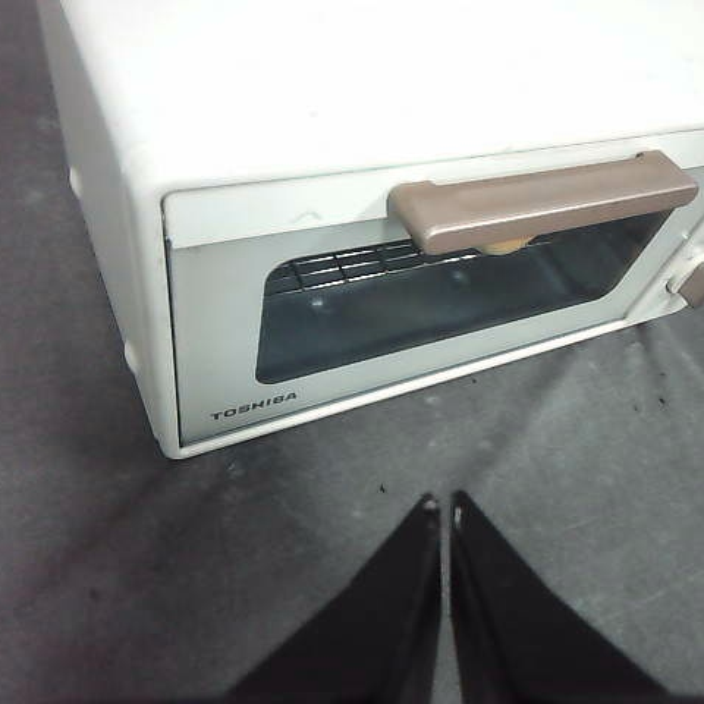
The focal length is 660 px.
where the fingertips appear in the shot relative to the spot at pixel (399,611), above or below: above
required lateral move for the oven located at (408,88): left
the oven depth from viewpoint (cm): 24.2
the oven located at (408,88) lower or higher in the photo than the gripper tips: higher
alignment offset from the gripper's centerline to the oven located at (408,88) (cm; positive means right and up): -1.4, 7.7
